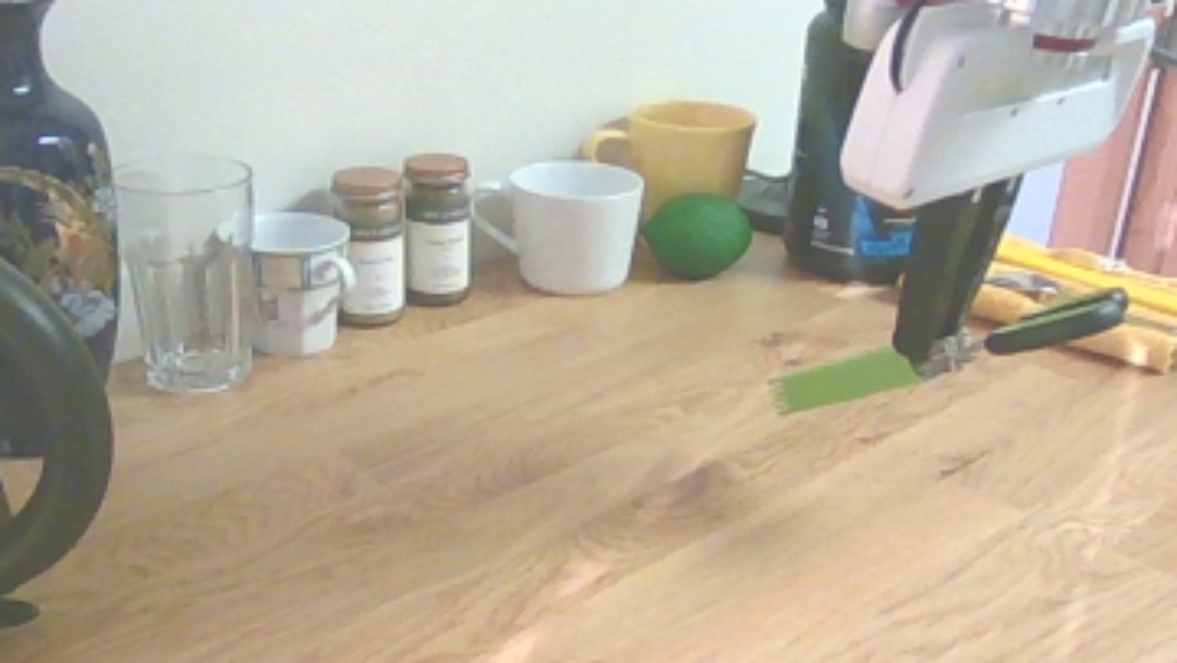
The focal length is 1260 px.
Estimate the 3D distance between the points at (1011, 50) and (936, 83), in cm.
4.8
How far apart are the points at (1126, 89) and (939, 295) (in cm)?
14.1
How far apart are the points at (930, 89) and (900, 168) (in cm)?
3.3
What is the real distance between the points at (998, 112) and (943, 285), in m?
0.10
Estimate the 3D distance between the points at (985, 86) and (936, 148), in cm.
3.8
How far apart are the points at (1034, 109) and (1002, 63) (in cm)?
5.2
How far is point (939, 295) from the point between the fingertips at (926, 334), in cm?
3.4
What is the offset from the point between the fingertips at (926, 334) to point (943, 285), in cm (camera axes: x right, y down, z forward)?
-0.1, -2.3, -3.3
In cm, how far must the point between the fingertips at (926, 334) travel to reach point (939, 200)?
8.1
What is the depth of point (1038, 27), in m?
0.53
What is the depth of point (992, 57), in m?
0.52
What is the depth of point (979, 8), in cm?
51.8
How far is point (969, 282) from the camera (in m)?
0.62
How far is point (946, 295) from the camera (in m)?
0.61
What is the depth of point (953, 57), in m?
0.50
